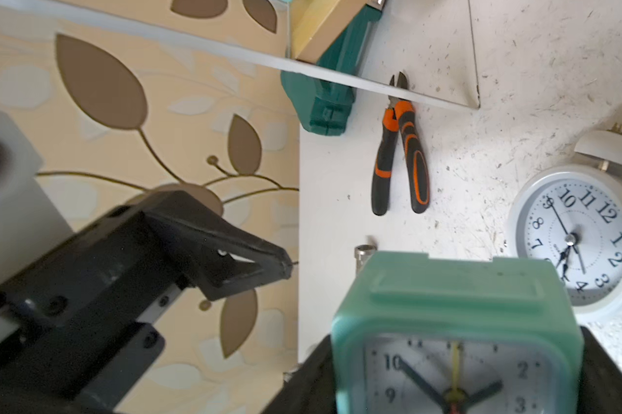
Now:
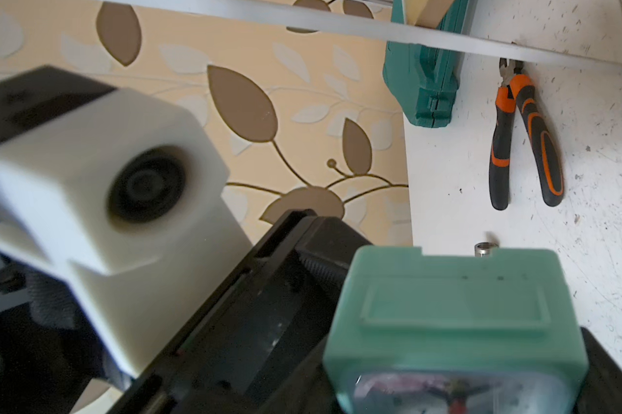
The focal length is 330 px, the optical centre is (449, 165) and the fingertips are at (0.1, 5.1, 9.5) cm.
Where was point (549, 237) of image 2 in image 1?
[415, 239]
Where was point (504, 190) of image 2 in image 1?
[384, 198]
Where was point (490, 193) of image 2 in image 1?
[371, 200]
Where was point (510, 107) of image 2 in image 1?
[394, 127]
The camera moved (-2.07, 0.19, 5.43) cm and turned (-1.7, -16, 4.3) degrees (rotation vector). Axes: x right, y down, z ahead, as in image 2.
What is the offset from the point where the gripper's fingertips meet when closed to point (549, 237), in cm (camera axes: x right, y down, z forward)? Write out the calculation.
Same point in image 1: (415, 239)
Lens distortion: small
With the camera's turn undone = (415, 239) rotated by (1.7, 16, -4.3) degrees = (513, 228)
Disparity in x = 513 - 549 = -36 px
Pixels from centre = 513 - 449 = 64 px
Depth = (focal length * move right - pixels from centre * move ahead) / disparity = (330 * (-2.07) - 64 * 5.43) / (-36) = (-683.1 - 347.52) / (-36) = -1030.62 / (-36) = 28.6 cm
Right of the camera ~ 8.7 cm
Down from the camera ~ 5.8 cm
From the fingertips = (right, down, depth) - fingertips = (8.7, 5.8, 28.6) - (0.1, 5.1, 9.5) = (8.6, 0.7, 19.1) cm
Would the fingertips close on that exact spot? no
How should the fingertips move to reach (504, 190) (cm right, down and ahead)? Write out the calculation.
Same point in image 1: (384, 198)
Lens distortion: small
With the camera's turn undone = (384, 198) rotated by (1.7, 16, -4.3) degrees = (479, 189)
Disparity in x = 479 - 504 = -25 px
Pixels from centre = 479 - 449 = 30 px
Depth = (focal length * move right - pixels from centre * move ahead) / disparity = (330 * (-2.07) - 30 * 5.43) / (-25) = (-683.1 - 162.9) / (-25) = -846 / (-25) = 33.8 cm
Right of the camera ~ 5.6 cm
Down from the camera ~ 2.4 cm
From the fingertips = (right, down, depth) - fingertips = (5.6, 2.4, 33.8) - (0.1, 5.1, 9.5) = (5.5, -2.7, 24.3) cm
Would the fingertips close on that exact spot? no
